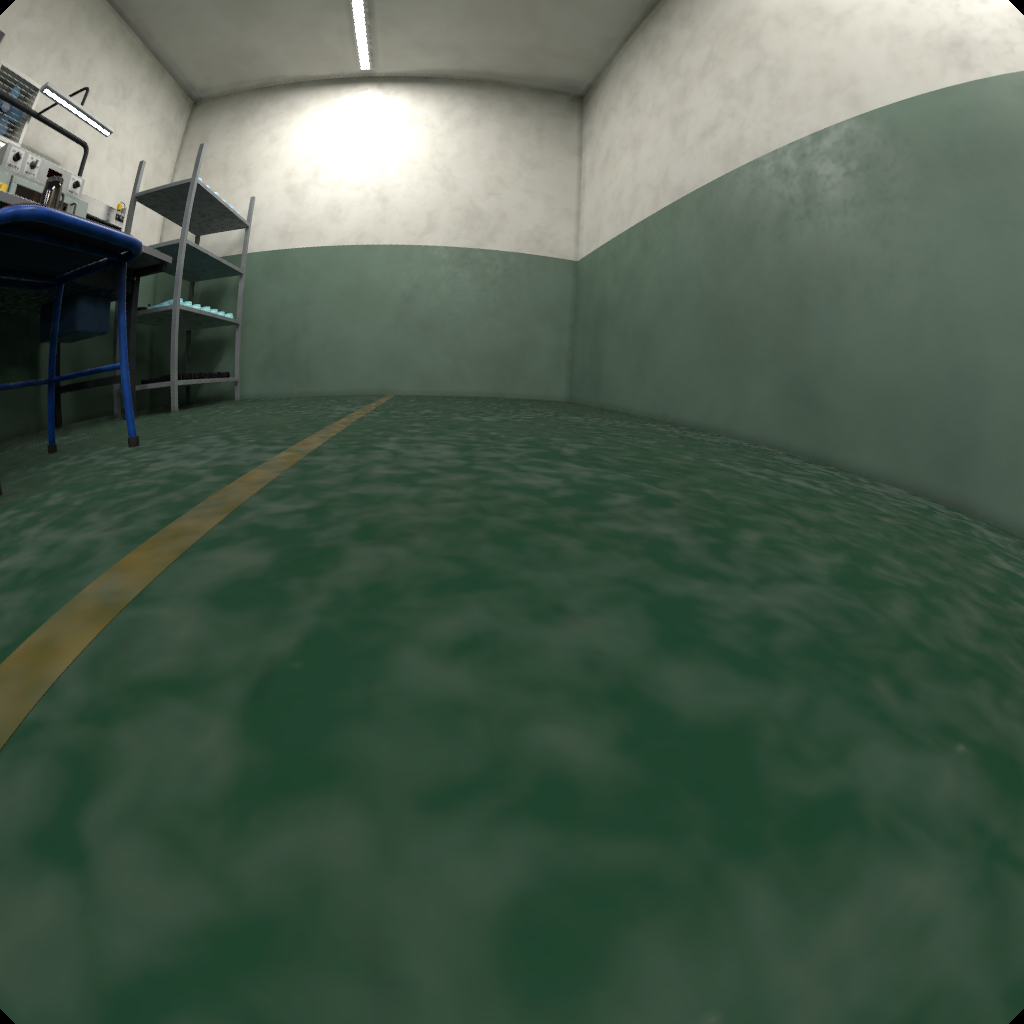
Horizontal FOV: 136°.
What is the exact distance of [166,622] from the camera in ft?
0.536

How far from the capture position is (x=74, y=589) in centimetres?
16.6

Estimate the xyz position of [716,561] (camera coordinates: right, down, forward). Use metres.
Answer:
(0.151, 0.036, 0.291)

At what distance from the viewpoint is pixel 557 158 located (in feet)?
8.267

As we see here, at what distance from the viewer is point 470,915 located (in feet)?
0.228

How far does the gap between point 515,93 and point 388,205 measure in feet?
4.804

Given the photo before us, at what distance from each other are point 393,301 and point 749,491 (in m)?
2.811

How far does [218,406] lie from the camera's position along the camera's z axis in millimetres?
1902

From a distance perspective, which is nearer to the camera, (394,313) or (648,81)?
(648,81)

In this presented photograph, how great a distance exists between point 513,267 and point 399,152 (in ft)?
4.214

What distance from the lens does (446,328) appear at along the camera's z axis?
9.195ft

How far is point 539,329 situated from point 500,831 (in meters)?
3.179

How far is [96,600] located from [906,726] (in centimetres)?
41.7

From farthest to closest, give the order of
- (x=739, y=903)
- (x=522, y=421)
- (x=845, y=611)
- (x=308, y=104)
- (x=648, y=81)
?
(x=308, y=104)
(x=648, y=81)
(x=522, y=421)
(x=845, y=611)
(x=739, y=903)

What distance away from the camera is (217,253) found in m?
2.229

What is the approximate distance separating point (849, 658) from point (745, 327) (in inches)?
58.94

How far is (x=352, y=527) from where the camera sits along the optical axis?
31.6 centimetres

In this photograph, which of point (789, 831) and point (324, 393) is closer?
point (789, 831)

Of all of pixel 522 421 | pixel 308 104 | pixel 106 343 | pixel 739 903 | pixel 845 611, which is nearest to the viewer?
pixel 739 903

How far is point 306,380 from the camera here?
269.8 cm

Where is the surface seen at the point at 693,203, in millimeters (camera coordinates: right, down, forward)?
(800, -1360, 1438)

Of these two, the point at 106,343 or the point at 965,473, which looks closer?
the point at 965,473

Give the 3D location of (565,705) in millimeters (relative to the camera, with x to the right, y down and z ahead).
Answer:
(20, 72, 149)
